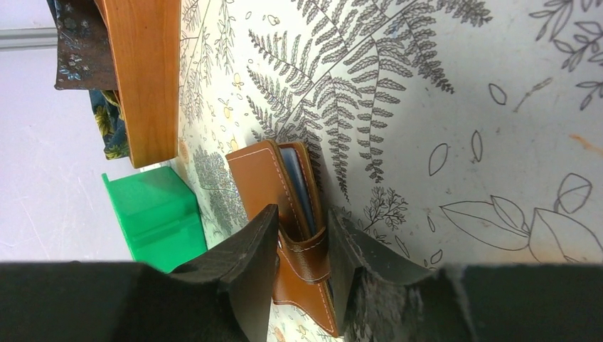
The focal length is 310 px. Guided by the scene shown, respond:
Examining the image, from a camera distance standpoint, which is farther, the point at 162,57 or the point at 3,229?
the point at 3,229

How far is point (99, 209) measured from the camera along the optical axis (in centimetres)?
66.7

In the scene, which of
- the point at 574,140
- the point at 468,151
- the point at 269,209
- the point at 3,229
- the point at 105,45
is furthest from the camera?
the point at 3,229

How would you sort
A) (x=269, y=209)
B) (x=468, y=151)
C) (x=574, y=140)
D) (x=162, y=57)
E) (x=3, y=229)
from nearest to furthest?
1. (x=574, y=140)
2. (x=468, y=151)
3. (x=269, y=209)
4. (x=162, y=57)
5. (x=3, y=229)

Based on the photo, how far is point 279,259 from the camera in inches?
6.99

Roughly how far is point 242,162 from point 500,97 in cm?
12.7

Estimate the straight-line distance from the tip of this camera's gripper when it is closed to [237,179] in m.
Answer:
0.056

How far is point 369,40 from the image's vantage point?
10.6 cm

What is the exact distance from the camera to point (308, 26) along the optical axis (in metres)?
0.127

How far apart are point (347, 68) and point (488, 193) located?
6.6 cm

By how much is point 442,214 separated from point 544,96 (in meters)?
0.046

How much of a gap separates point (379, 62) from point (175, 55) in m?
0.210

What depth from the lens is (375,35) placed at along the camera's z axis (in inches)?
4.07

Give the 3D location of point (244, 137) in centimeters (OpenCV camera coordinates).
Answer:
(-4.0, -2.5, 20.7)

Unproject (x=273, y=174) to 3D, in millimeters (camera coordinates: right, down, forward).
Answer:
(-15, 0, 150)

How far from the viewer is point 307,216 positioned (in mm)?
149

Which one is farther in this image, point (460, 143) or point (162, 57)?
point (162, 57)

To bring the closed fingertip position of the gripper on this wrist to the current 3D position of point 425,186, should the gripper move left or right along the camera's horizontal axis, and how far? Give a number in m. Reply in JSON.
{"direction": "right", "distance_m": 0.043}

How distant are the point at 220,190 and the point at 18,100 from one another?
61.1 cm

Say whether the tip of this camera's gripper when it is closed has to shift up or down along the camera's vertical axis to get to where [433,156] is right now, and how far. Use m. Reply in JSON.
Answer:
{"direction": "up", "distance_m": 0.024}

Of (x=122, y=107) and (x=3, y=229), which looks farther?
(x=3, y=229)

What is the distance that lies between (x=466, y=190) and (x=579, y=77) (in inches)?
1.57

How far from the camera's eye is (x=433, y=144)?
99mm

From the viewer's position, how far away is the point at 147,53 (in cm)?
24.0

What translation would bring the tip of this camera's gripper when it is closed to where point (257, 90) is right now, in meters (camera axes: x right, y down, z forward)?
(-0.026, -0.066, 0.025)

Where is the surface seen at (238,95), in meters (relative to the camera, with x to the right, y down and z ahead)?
(-0.042, -0.050, 0.196)

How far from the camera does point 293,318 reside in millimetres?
240
